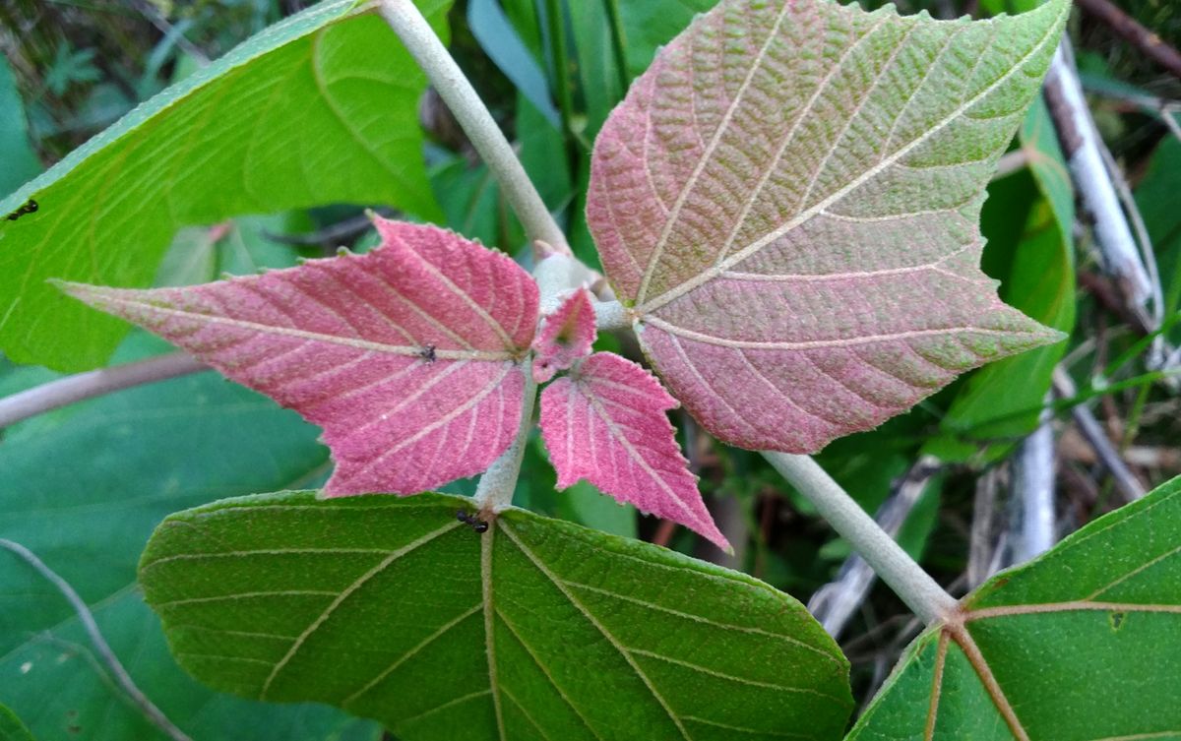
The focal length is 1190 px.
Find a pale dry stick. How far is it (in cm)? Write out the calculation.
Location: (1092, 177)
Edge pixels: (1055, 52), (1140, 307)
Size in pixels = sqrt((1140 - 1055)^2 + (307 - 52)^2) = 269 px
True size ≈ 5.2 cm
Depth = focal length * true size / size in pixels = 1190 * 5.2 / 269 = 23.0 cm
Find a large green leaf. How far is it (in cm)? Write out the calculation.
Location: (1029, 296)
Edge pixels: (991, 452), (1044, 105)
Size in pixels = sqrt((1044 - 991)^2 + (452 - 105)^2) = 351 px
True size ≈ 6.6 cm
Depth = focal length * true size / size in pixels = 1190 * 6.6 / 351 = 22.4 cm
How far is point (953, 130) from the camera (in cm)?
13.6
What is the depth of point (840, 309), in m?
0.136
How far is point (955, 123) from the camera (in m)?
0.136
